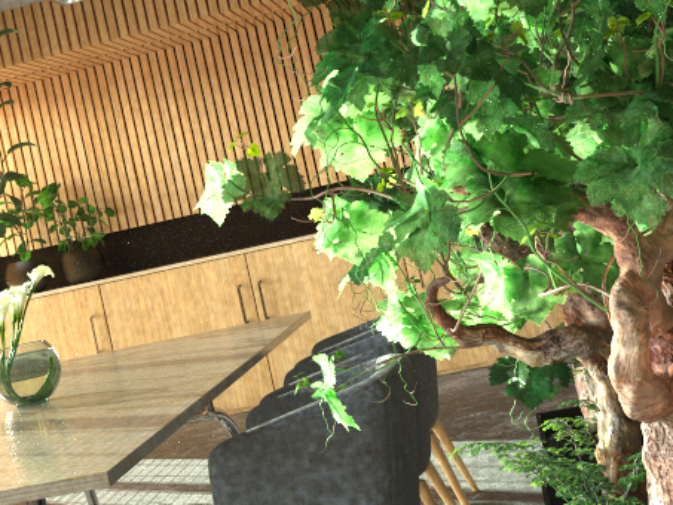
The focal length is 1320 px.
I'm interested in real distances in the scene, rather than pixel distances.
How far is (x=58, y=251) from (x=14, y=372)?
6.41 metres

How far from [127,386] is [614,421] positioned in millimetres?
3215

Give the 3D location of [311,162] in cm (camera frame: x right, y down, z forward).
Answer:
(-21, -75, 1097)

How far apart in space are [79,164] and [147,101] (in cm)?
82

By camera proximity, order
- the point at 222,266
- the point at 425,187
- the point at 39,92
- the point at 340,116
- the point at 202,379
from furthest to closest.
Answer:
1. the point at 39,92
2. the point at 222,266
3. the point at 202,379
4. the point at 340,116
5. the point at 425,187

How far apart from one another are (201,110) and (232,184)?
31.5ft

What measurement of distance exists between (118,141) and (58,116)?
0.58 metres

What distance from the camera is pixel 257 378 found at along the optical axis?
1051cm

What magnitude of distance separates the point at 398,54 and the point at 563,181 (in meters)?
0.28

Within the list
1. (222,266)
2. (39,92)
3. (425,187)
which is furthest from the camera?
(39,92)

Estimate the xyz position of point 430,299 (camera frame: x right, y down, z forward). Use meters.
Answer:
(0.15, 0.08, 2.20)

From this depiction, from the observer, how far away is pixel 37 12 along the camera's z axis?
9.99 meters

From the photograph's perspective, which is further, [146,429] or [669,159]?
[146,429]

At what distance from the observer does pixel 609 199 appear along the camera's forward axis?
1.36 metres

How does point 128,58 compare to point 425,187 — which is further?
point 128,58

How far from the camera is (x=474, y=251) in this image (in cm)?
246

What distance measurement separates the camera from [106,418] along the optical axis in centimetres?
434

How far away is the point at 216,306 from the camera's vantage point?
1052 centimetres

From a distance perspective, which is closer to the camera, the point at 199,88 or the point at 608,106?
the point at 608,106

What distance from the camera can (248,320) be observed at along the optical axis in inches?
413

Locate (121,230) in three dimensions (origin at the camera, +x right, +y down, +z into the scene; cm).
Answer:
(-188, -19, 1139)

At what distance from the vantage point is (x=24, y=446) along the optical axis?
406 cm

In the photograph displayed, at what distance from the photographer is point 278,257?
34.3 feet
